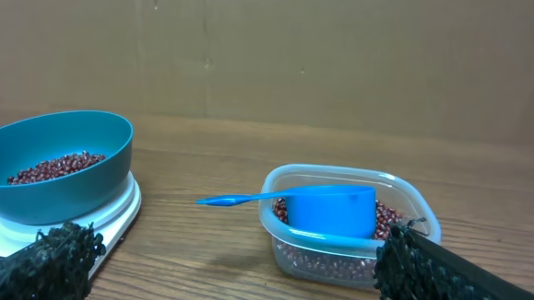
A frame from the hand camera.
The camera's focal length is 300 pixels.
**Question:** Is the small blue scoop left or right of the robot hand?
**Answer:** Right, no doubt.

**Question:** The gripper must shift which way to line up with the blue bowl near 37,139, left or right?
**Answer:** Left, as far as I can tell.

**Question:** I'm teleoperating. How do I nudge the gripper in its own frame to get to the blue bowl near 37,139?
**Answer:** It's 10.3 inches to the left, 3.7 inches down and 10.5 inches forward in the gripper's frame.

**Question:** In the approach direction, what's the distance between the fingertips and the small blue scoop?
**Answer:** About 5.3 inches.

